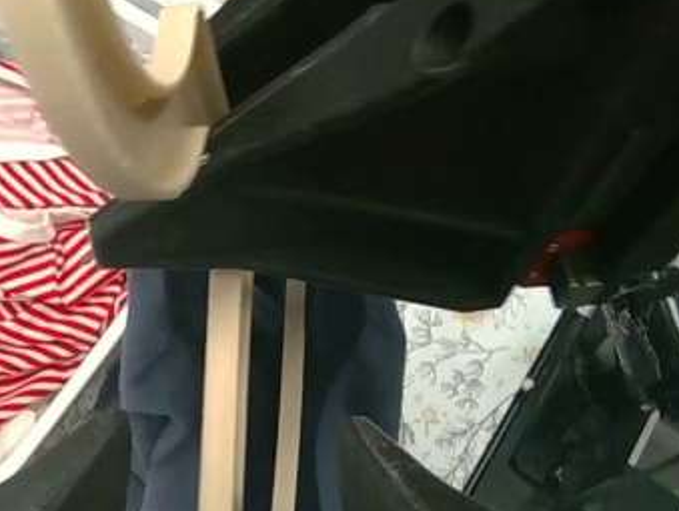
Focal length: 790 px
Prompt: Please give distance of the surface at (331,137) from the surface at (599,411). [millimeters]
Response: 493

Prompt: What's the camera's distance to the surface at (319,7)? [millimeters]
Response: 138

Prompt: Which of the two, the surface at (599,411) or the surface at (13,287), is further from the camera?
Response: surface at (599,411)

